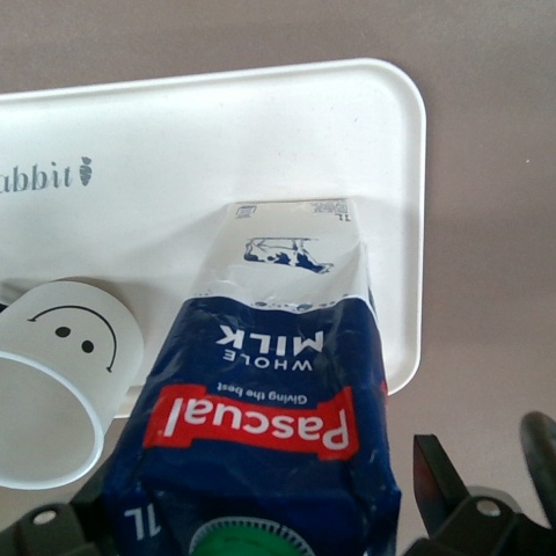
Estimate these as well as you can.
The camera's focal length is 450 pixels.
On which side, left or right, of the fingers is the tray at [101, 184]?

left

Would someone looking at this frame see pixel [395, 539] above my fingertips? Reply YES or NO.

NO

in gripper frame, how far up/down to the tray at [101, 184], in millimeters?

up 104 millimeters

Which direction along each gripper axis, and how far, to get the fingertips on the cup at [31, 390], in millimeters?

left 161 millimeters, then down 22 millimeters, then forward 112 millimeters

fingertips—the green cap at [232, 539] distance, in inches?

around 2.4 inches

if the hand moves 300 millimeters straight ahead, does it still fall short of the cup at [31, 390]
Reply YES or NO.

NO

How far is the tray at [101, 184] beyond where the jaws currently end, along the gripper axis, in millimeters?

around 112 millimeters

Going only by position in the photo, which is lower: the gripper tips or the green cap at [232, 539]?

the green cap at [232, 539]

